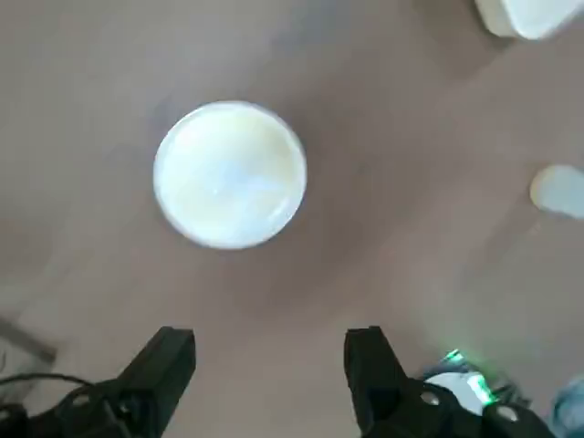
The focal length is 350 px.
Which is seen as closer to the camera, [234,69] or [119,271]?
[234,69]

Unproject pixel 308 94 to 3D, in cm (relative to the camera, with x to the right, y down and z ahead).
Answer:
(1.7, -15.9, 43.8)

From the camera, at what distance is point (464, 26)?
44.0cm

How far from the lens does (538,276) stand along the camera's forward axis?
2.043 ft

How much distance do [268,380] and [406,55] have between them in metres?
0.536

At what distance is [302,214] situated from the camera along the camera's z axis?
496 mm

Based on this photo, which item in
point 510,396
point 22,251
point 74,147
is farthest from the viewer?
point 510,396

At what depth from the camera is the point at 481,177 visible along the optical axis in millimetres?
526

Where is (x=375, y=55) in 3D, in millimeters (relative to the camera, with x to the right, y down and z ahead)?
(100, -207, 434)

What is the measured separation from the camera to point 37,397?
1.741 feet

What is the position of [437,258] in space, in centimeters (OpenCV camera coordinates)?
(23.0, 5.8, 56.7)

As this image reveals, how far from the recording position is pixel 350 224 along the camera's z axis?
1.691 ft

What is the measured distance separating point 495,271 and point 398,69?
381 mm

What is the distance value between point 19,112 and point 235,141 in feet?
0.786

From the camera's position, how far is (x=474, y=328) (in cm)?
64.1

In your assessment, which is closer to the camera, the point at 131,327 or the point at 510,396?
the point at 131,327

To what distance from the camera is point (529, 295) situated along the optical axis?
635 mm

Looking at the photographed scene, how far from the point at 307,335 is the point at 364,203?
0.779 ft

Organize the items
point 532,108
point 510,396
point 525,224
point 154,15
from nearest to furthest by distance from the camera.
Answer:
point 154,15
point 532,108
point 525,224
point 510,396

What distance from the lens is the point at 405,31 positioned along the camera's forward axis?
0.430 m

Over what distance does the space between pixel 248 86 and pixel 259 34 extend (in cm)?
5.8

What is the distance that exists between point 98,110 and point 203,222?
17.7 centimetres

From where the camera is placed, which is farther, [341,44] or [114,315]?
[114,315]
